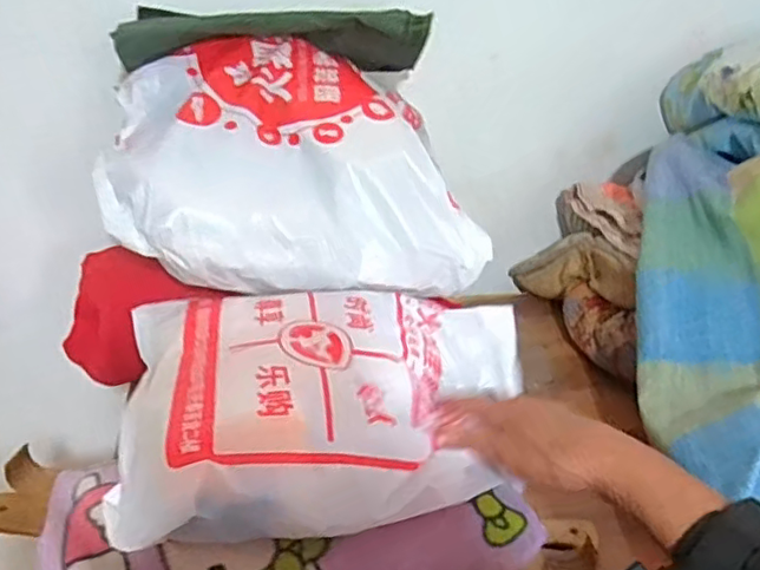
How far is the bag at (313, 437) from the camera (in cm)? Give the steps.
Opposite edges: (122, 416), (522, 389)
Real size ≈ 28.2 cm
Size in pixels = √((522 - 122)² + (416 - 389)²) = 401 px
Focal length ≈ 680 px
Depth = focal length × real size / size in pixels = 680 × 28.2 / 401 = 47.8 cm
